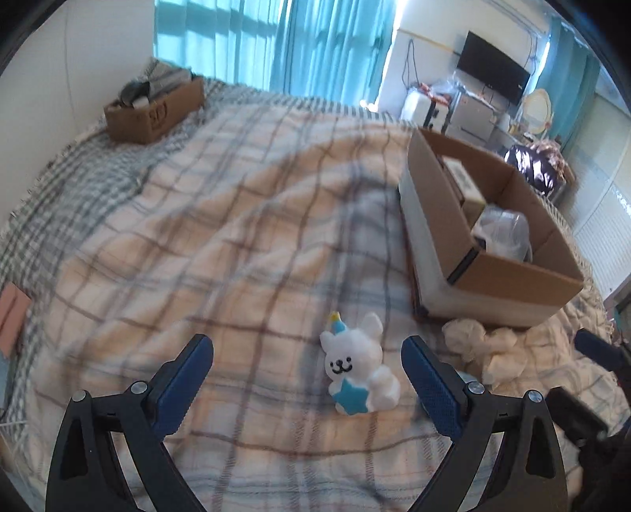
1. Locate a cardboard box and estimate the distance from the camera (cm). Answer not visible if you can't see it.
column 509, row 276, 13.8 centimetres
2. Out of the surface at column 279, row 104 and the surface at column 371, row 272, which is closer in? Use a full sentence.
From the camera's viewpoint, the closer of the surface at column 279, row 104 and the surface at column 371, row 272 is the surface at column 371, row 272.
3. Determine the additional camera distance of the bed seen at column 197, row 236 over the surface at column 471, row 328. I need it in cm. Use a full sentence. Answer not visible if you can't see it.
Depth-wise, the bed seen at column 197, row 236 exceeds the surface at column 471, row 328 by 5.5 centimetres.
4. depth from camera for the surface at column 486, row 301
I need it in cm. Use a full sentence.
The surface at column 486, row 301 has a depth from the camera of 16.5 centimetres.
